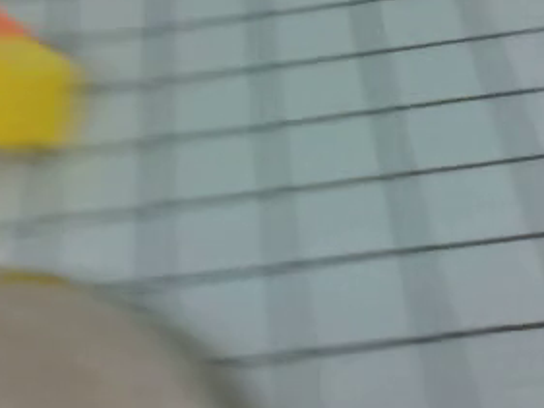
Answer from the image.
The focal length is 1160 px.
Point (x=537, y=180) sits 48 cm from the camera.
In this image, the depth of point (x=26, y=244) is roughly 50 cm.
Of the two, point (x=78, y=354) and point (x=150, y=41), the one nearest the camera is point (x=78, y=354).
